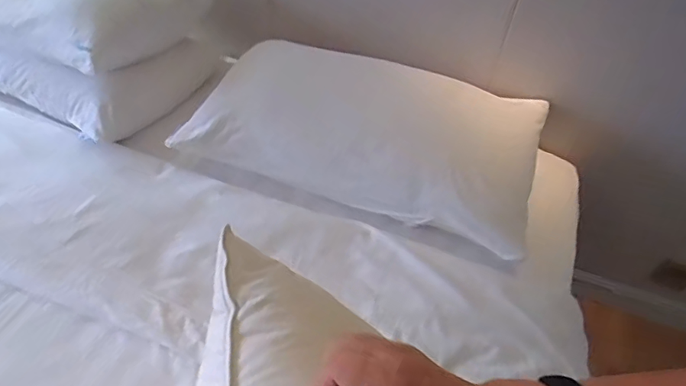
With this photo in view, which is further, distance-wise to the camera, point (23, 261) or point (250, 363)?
point (23, 261)

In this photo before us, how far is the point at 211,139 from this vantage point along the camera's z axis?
1046 millimetres

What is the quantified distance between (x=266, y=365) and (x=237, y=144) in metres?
0.676

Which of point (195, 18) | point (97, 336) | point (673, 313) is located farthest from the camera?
point (673, 313)

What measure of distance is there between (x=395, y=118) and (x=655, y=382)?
89.6 centimetres

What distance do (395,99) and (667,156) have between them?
71.2cm

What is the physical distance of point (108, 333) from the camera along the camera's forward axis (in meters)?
0.817

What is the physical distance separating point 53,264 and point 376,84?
0.767 meters

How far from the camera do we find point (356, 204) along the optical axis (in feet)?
3.374

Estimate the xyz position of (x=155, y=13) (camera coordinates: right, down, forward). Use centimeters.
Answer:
(-44.6, -42.8, 115.8)

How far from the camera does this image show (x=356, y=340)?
361 mm

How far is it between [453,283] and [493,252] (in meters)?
0.103

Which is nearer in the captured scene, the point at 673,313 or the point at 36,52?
the point at 36,52

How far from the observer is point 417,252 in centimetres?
94.9

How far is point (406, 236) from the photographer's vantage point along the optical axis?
983mm

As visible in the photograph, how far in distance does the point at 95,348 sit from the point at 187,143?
1.433 feet

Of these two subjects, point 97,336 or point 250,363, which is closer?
point 250,363

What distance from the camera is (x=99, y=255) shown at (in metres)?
0.881

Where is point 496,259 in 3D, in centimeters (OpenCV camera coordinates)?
(29.3, 12.8, 93.1)

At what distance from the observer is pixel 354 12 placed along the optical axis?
152.3 centimetres

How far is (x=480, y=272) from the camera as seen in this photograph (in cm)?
92.7

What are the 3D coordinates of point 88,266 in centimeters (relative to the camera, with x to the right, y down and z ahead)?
(-45.0, 13.1, 86.3)

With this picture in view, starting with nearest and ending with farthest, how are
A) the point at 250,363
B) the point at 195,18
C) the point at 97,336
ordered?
the point at 250,363 < the point at 97,336 < the point at 195,18
